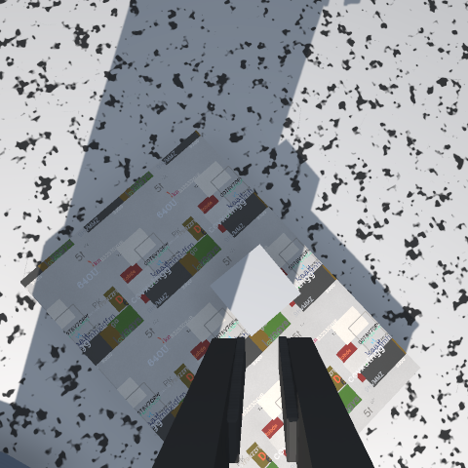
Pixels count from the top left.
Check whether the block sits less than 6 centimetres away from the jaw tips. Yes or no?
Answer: No.
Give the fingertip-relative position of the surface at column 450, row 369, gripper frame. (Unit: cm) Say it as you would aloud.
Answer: Right by thirteen centimetres, then down by nine centimetres, then forward by thirteen centimetres.
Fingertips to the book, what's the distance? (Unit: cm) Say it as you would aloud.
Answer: Thirteen centimetres.
